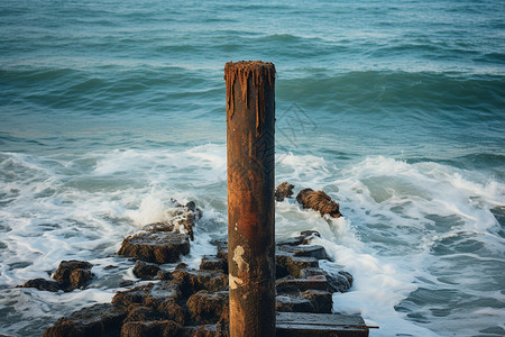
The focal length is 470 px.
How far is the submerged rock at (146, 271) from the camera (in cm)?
501.2
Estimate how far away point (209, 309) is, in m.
3.928
